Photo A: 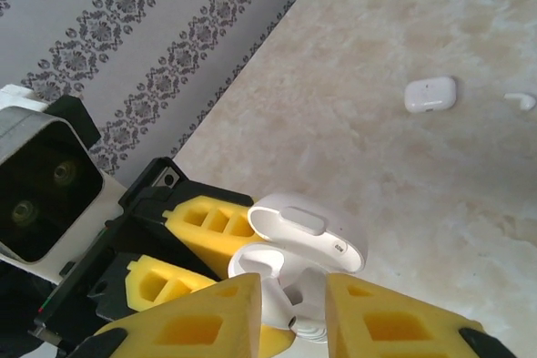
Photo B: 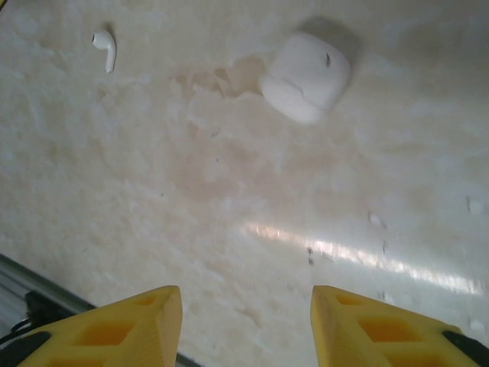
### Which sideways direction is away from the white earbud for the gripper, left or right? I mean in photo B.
Right.

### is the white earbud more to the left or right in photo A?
Right.

